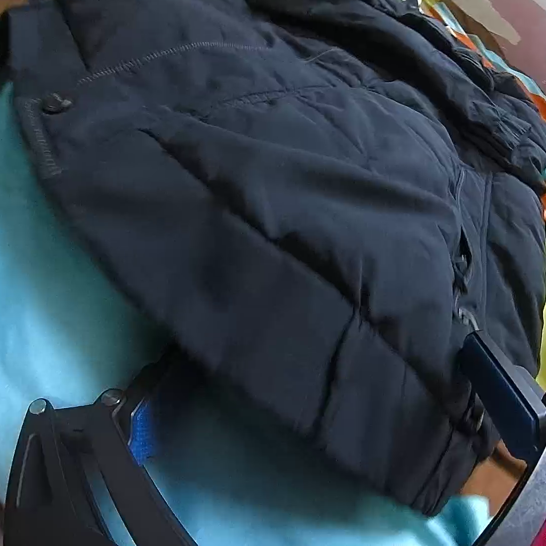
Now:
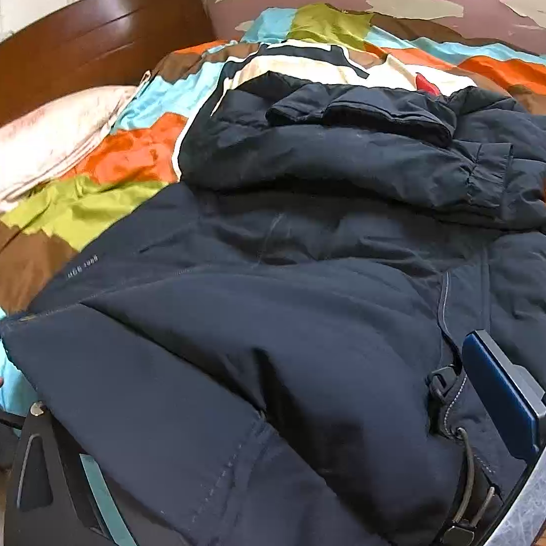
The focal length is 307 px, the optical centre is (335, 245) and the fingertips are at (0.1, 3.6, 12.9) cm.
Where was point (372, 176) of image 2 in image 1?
[434, 69]
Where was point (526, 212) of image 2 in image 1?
[529, 169]
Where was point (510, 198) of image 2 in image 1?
[520, 154]
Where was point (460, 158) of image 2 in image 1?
[494, 106]
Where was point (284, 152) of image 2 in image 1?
[365, 15]
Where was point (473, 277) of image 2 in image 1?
[480, 184]
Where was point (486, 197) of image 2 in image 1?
[505, 139]
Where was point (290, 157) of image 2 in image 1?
[371, 20]
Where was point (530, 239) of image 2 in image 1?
[526, 188]
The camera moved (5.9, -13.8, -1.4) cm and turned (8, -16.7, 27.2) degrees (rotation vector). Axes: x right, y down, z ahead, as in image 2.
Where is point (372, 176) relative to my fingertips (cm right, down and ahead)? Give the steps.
In image 1: (434, 69)
Lens distortion: too large to triangulate
Depth ~ 30.4 cm
Right of the camera ~ 3.8 cm
Down from the camera ~ -7.0 cm
Offset = (right, down, depth) - fingertips = (3.8, -7.0, 30.4) - (0.1, 3.6, 12.9) = (3.7, -10.6, 17.5) cm
Between the fingers? no
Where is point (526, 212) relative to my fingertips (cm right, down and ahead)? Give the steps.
In image 1: (529, 169)
Lens distortion: too large to triangulate
Depth ~ 26.9 cm
Right of the camera ~ 19.6 cm
Down from the camera ~ -3.4 cm
Offset = (right, down, depth) - fingertips = (19.6, -3.4, 26.9) - (0.1, 3.6, 12.9) = (19.5, -7.0, 14.0) cm
Between the fingers? no
